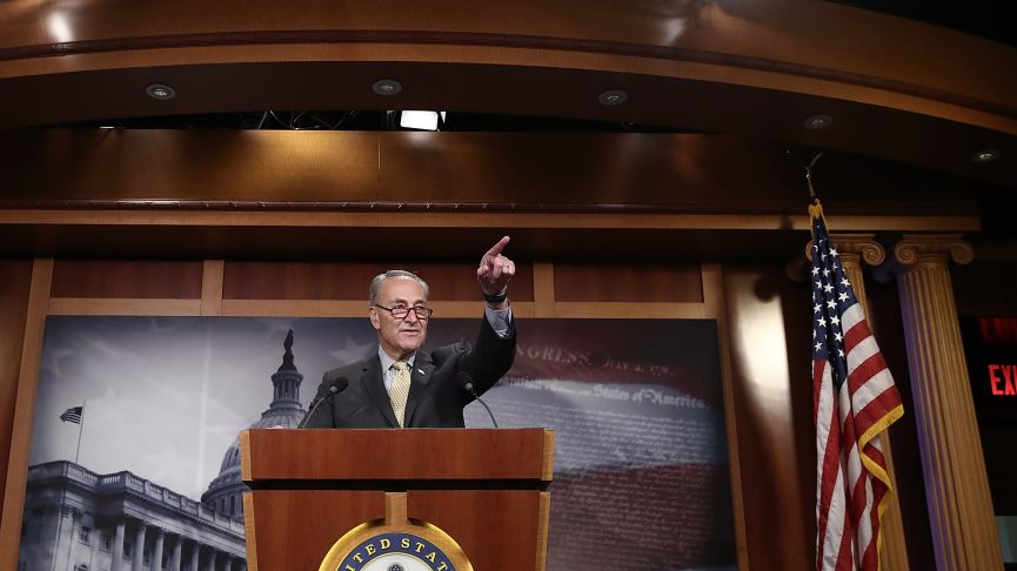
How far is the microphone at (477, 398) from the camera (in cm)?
228.1
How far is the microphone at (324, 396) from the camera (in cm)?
228.1
